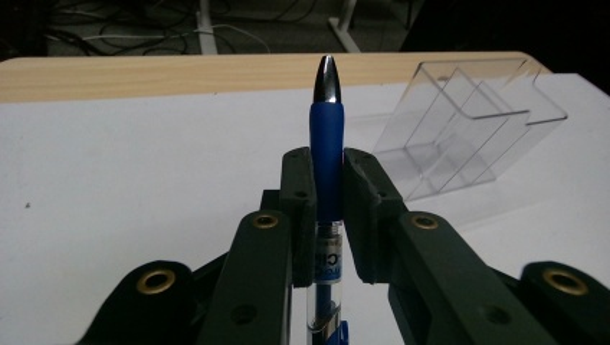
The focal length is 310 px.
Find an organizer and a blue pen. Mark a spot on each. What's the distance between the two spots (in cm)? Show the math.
Organizer: pixel (465, 144), depth ~ 23.2 cm
Blue pen: pixel (327, 327), depth ~ 9.5 cm
Gap across the image ~ 13.2 cm
Depth gap = 23.2 - 9.5 = 13.7 cm
Distance = sqrt(gap across the image**2 + depth gap**2) = sqrt(13.2**2 + 13.7**2) = 19.0 cm
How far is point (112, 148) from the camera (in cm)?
25.2
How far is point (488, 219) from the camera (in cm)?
28.5
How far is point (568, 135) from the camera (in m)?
0.402
